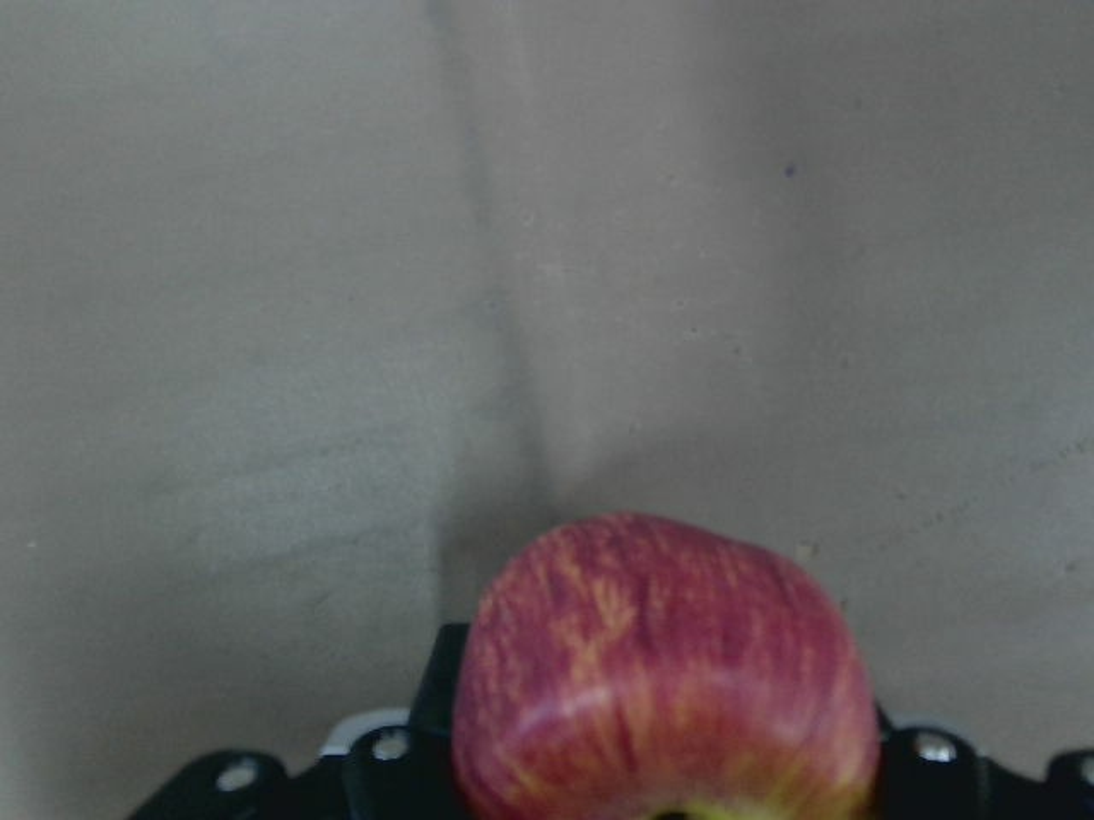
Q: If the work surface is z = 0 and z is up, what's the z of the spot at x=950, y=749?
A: approx. 6.2 cm
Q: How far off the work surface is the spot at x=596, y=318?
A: approx. 0.0 cm
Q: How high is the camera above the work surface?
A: approx. 16.0 cm
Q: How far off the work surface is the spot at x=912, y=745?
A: approx. 6.0 cm
